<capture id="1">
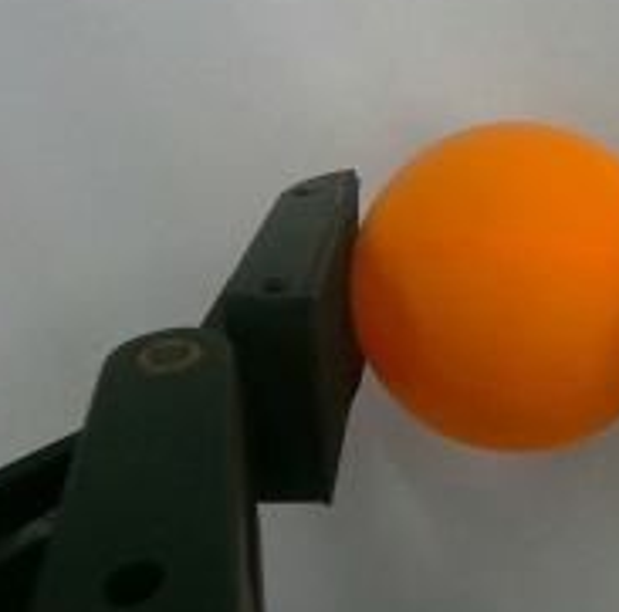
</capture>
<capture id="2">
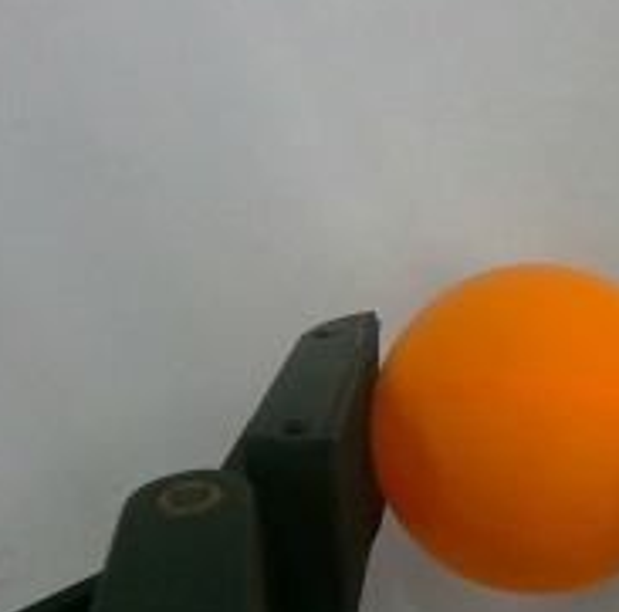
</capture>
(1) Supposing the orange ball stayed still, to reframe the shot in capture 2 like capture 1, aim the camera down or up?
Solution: Down.
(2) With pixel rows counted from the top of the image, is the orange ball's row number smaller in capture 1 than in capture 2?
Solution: Yes.
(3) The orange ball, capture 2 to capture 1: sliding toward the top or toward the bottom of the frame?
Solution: Toward the top.
